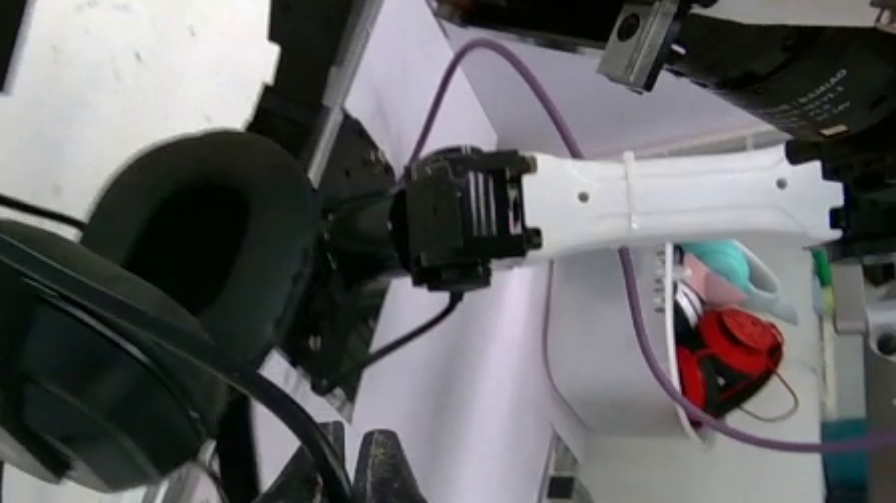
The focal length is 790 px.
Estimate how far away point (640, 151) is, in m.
0.801
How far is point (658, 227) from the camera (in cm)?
46.0
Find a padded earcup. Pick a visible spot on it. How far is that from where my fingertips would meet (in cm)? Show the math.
Where the fingertips would meet: at (357, 445), depth ≈ 14.9 cm
Padded earcup: at (211, 217), depth ≈ 25.4 cm
Ahead = object depth - fingertip depth = 25.4 - 14.9 = 10.5 cm
Right of the fingertips ≈ -5.1 cm
Down from the fingertips ≈ -6.2 cm
Straight-line distance = sqrt(ahead^2 + right^2 + down^2) = sqrt(10.5^2 + (-5.1)^2 + (-6.2)^2) = 13.2 cm
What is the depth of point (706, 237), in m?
0.457
